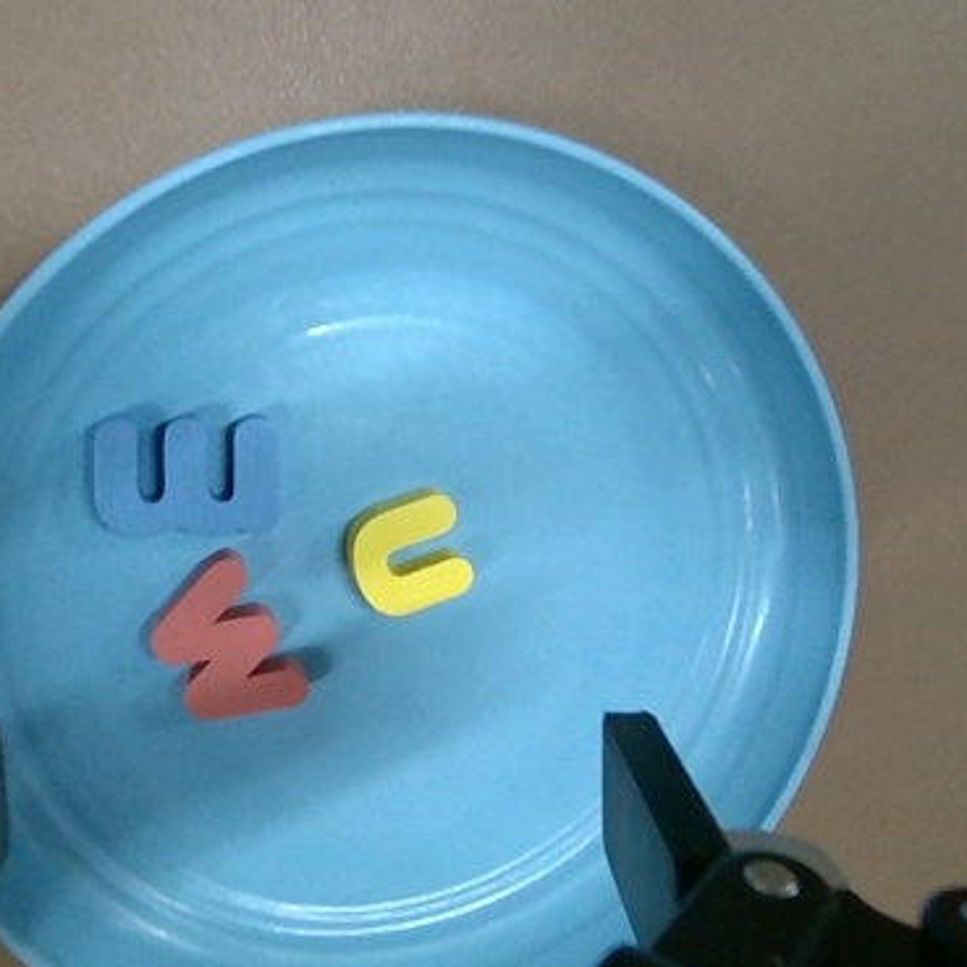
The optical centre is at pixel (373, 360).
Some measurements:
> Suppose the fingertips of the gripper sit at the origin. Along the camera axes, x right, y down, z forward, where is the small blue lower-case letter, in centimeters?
-2.6, -3.2, 3.8
